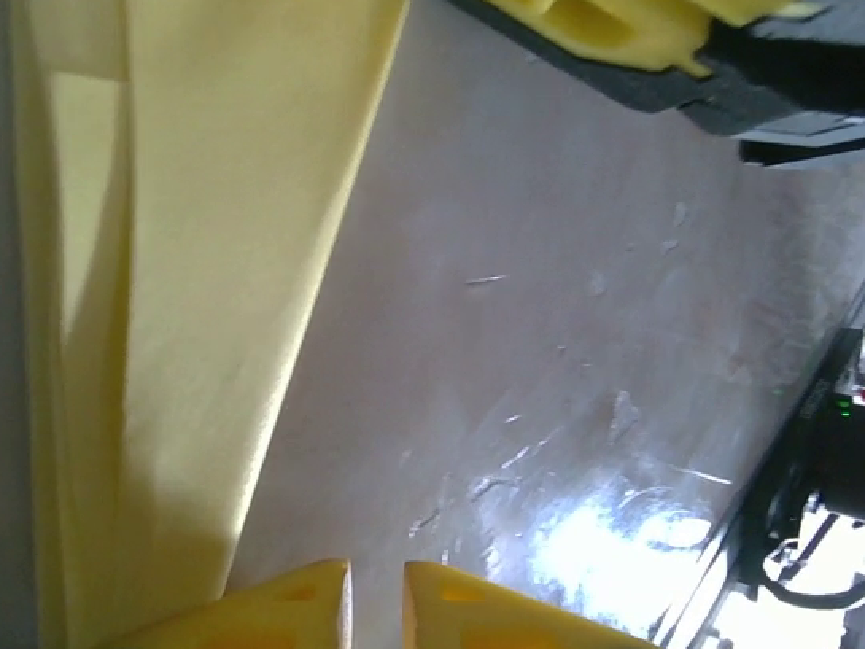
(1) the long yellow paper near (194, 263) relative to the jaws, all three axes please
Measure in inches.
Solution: left 0.8 inches, up 2.0 inches and back 0.1 inches
